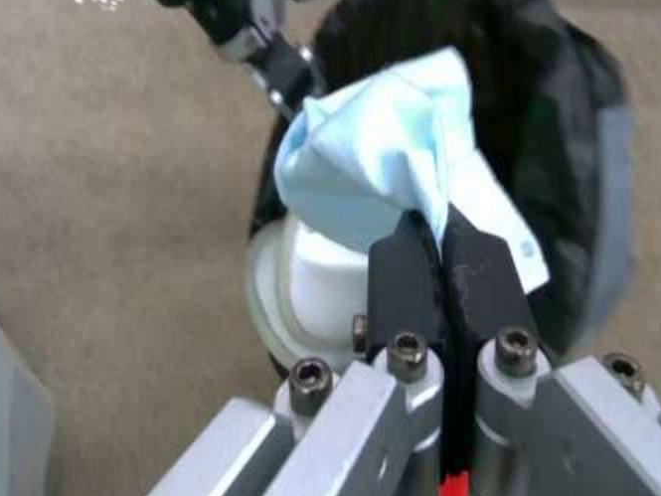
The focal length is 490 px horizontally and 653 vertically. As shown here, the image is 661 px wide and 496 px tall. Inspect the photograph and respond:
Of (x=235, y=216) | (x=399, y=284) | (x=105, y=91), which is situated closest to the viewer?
(x=399, y=284)

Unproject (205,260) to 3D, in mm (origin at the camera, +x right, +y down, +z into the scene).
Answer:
(-141, 11, 577)

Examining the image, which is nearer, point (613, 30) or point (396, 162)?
point (396, 162)

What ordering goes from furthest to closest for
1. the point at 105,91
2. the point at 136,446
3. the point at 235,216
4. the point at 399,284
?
the point at 105,91, the point at 235,216, the point at 136,446, the point at 399,284

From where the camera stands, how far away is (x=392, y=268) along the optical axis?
0.359 ft

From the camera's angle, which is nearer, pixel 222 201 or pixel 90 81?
pixel 222 201

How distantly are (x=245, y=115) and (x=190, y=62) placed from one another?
0.114 meters

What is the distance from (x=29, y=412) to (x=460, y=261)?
0.409 metres

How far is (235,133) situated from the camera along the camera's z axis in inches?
26.24

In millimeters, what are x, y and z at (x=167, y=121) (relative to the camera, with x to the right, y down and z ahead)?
(-214, -127, 670)

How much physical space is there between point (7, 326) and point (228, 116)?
309mm

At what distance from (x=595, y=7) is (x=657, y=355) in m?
0.551

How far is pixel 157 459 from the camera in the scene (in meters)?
0.485

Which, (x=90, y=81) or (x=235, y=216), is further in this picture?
(x=90, y=81)

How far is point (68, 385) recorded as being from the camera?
0.511 m

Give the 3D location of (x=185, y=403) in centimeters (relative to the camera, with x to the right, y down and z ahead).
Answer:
(-14.3, 11.7, 50.8)

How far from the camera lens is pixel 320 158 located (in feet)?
0.443

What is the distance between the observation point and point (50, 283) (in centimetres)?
55.5

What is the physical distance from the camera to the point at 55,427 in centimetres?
49.4

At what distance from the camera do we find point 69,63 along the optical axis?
0.703m

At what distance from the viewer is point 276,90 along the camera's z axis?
1.236ft

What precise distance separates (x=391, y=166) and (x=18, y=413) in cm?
37.8

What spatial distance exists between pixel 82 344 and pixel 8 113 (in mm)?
284
